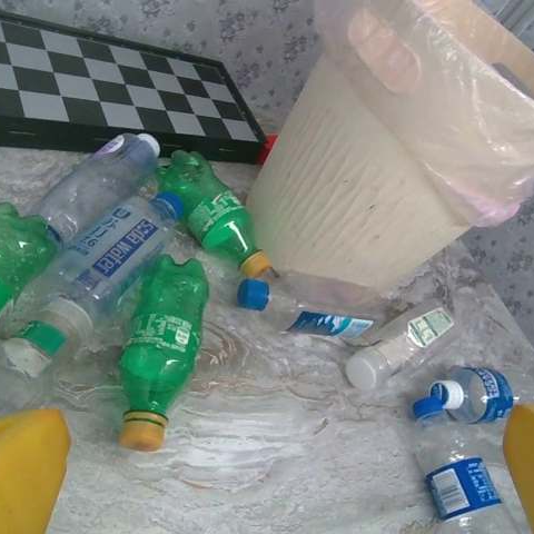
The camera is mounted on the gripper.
Judging by the image, how wide do you think the green bottle at [157, 361] is? Answer in cm. Tell me briefly.
Answer: Something like 5.1 centimetres.
How far do you reckon the black-and-white checkerboard at [23, 69] is from the yellow cap at [145, 427]? Answer in cm. Tell me briefly.
Answer: roughly 39.4 centimetres
Please work out how wide the yellow cap at [145, 427] is. Answer in cm. Tell me briefly.
Answer: Roughly 2.9 centimetres.
What is the longest dimension of the green bottle at [157, 361]? Answer in cm. Tell me briefly.
Answer: 15.1 centimetres, roughly.
Between the bin and the black-and-white checkerboard, which is further from where the shot was taken? Tell me briefly.
Answer: The black-and-white checkerboard, by depth.
